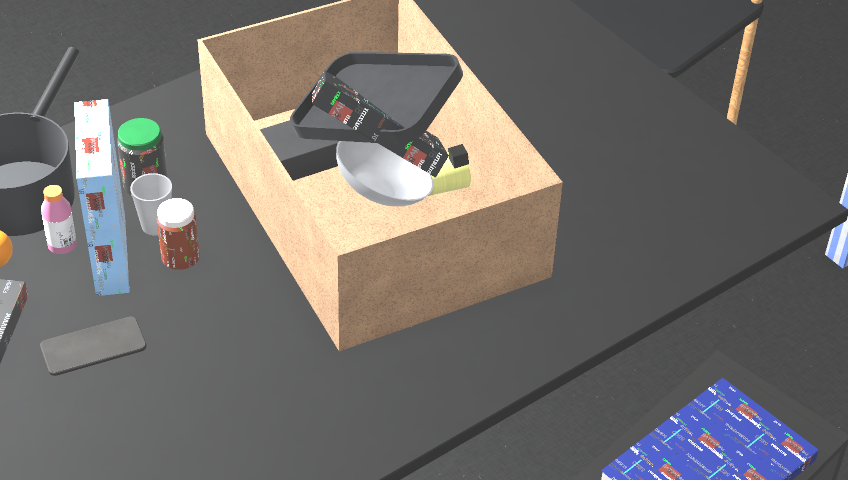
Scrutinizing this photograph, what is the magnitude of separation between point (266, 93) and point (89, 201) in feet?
1.807

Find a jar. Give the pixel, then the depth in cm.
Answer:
[178,234], 269.8 cm

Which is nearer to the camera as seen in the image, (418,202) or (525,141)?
(525,141)

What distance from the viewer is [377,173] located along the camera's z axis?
2.844m

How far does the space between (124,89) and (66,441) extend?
83.37 inches

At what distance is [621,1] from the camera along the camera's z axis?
403.8 centimetres

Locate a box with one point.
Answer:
[374, 122]

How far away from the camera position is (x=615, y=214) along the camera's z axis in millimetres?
2891

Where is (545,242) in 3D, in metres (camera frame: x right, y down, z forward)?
(0.203, 0.004, 2.704)

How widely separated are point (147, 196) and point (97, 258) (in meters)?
0.207

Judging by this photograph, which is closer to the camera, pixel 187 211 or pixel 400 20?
pixel 187 211

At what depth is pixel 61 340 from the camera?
2.631m

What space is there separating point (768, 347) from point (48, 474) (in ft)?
6.448

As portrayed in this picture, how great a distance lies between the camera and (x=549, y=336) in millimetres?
2676

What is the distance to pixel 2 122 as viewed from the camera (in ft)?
9.437

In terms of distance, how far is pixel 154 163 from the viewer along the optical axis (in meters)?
2.836

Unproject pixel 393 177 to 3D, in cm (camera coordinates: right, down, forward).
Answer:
(-5.4, -11.0, 284.9)

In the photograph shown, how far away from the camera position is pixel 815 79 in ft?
15.006

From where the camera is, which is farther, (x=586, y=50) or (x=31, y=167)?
(x=586, y=50)
